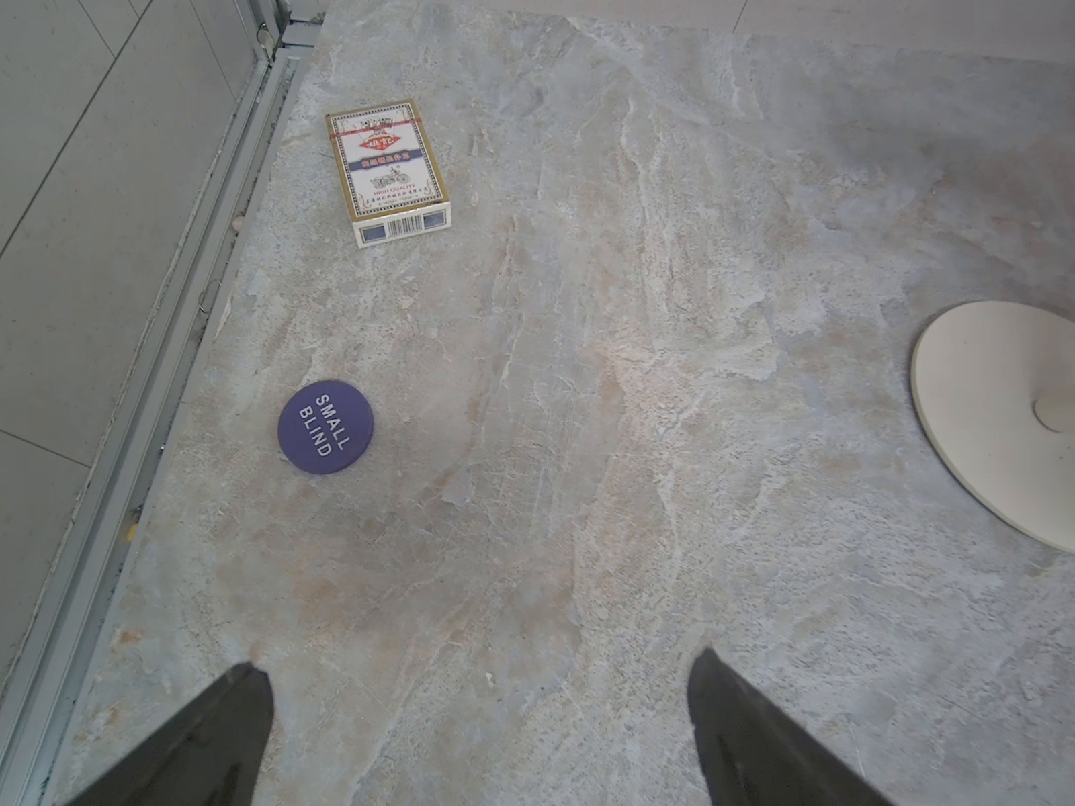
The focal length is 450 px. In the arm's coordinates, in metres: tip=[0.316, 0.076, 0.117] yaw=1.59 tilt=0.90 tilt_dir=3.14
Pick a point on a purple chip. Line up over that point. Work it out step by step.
Purple chip: pixel (328, 421)
Spot straight below the gripper: (474, 660)
Gap right in the image: about -0.075 m
Gap up in the image: about 0.101 m
Image right, in the arm's axes = (cos(yaw), sin(yaw)) = (cos(1.59), sin(1.59)) = (-0.019, 1.000)
Image up, in the arm's axes = (-sin(yaw), cos(yaw)) = (-1.000, -0.019)
Move = gap right * image right + gap up * image up = -0.075 * (-0.019, 1.000) + 0.101 * (-1.000, -0.019) = (-0.100, -0.077) m
New position = tip + move = (0.316, 0.076) + (-0.100, -0.077) = (0.216, -0.001) m
Distance to move = sqrt((-0.100)^2 + (-0.077)^2) = 0.126 m
Lined up before moving (within 0.02 m)? 0.126 >= 0.02, so no
